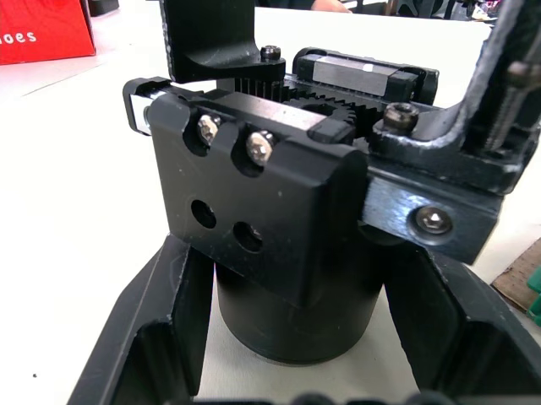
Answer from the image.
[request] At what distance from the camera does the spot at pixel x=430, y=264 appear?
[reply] About 2.6 in
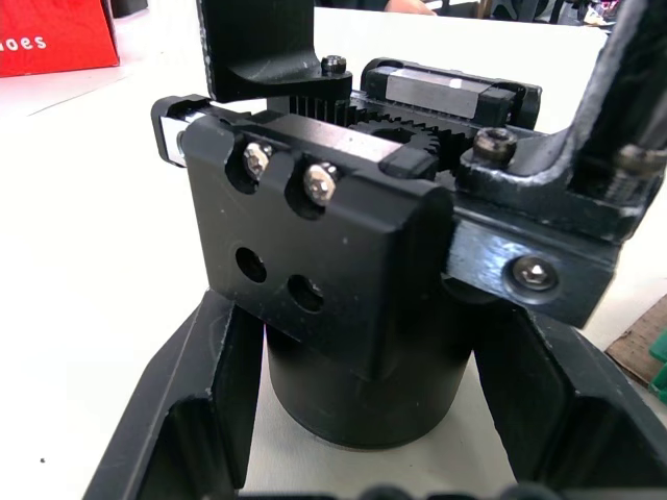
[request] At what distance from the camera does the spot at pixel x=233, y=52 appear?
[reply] About 2.5 in
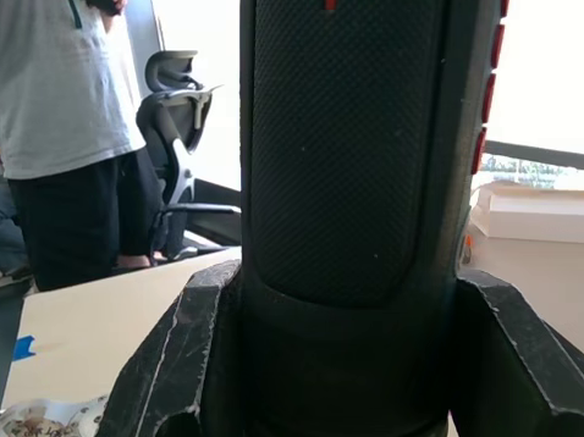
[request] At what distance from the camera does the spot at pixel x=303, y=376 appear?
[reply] About 2.8 in
